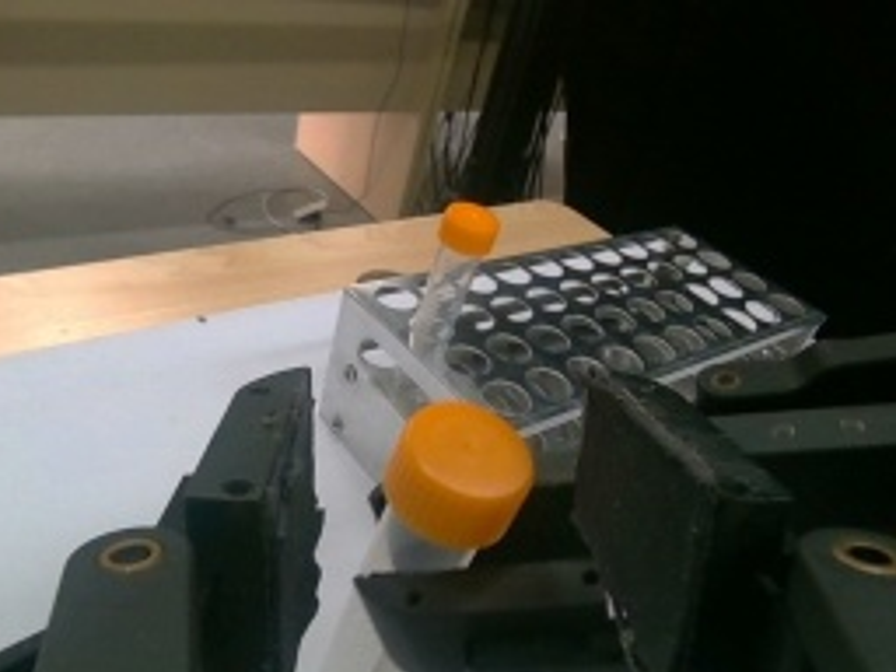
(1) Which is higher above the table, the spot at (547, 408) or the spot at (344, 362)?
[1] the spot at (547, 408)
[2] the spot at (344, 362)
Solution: 1
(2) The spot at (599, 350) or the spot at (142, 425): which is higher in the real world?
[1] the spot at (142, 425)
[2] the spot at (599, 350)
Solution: 2
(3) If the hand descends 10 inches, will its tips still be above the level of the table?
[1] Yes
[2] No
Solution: 2
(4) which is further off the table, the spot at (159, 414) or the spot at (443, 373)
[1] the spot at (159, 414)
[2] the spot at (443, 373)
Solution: 2
